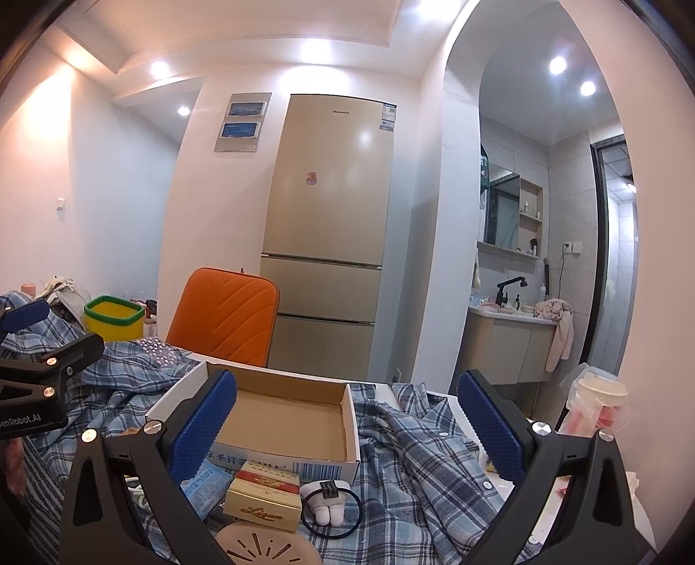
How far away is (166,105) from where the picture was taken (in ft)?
5.64

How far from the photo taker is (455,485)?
0.20m

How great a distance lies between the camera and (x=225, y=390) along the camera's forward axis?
0.10m

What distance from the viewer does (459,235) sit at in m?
1.22

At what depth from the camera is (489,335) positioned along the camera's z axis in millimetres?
1266

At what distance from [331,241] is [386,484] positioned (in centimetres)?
98.1

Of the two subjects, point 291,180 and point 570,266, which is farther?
point 570,266

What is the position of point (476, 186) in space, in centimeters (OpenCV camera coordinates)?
(67.1, -55.2, 119.2)

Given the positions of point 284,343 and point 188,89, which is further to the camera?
point 188,89

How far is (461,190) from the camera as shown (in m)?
1.19

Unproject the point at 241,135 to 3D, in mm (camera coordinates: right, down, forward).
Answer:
(-716, -1068, 1485)

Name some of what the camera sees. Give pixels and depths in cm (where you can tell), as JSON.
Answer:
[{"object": "plastic-wrapped cup", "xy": [600, 404]}, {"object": "black hair tie", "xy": [332, 509]}, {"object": "round beige disc", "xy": [265, 548]}, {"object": "gold box", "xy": [265, 500], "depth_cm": 14.1}]

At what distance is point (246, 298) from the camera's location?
23.14 inches

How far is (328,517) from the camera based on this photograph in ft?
0.56

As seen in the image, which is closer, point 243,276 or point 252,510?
point 252,510

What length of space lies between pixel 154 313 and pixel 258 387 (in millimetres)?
2587

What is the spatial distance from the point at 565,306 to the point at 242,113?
2.56m

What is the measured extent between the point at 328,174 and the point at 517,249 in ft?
4.84
